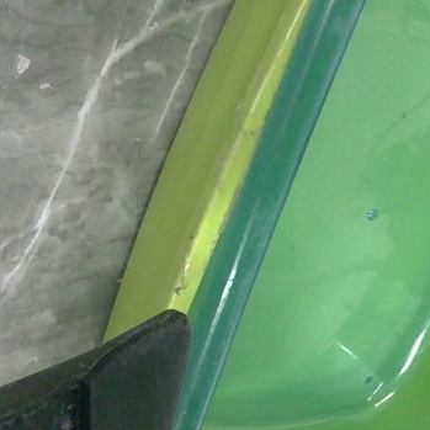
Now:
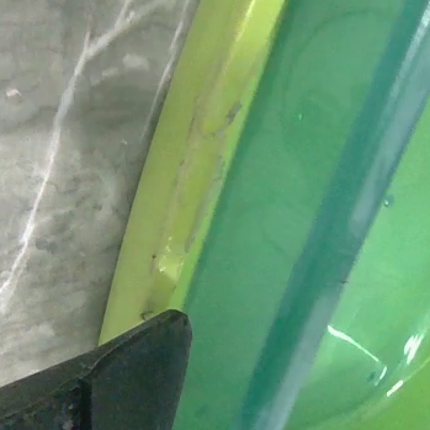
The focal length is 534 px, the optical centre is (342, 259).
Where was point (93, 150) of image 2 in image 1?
[109, 145]
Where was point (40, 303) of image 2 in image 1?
[45, 289]
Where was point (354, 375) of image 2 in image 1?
[330, 380]
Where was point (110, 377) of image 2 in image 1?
on the gripper
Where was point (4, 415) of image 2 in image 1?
on the gripper
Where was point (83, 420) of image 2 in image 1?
on the gripper
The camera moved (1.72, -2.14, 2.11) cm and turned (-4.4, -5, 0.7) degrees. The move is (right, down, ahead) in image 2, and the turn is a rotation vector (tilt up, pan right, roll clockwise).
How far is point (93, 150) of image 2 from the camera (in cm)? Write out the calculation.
In image 1: (109, 145)
Lens distortion: small
Without the rotation = (109, 145) rotated by (4.4, 5, -0.7) degrees = (157, 108)
Shift in x = 157 - 93 = 64 px
Pixels from centre = 157 - 342 = -185 px
Depth = (focal length · move right - pixels from centre · move ahead) / shift = (534 · 1.72 - (-185) · 2.11) / 64 = (918.48 - (-390.35)) / 64 = 1308.83 / 64 = 20.5 cm
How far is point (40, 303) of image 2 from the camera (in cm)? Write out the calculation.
In image 1: (45, 289)
Lens distortion: small
Without the rotation = (45, 289) rotated by (4.4, 5, -0.7) degrees = (104, 251)
Shift in x = 104 - 40 = 64 px
Pixels from centre = 104 - 342 = -238 px
Depth = (focal length · move right - pixels from centre · move ahead) / shift = (534 · 1.72 - (-238) · 2.11) / 64 = (918.48 - (-502.18)) / 64 = 1420.66 / 64 = 22.2 cm
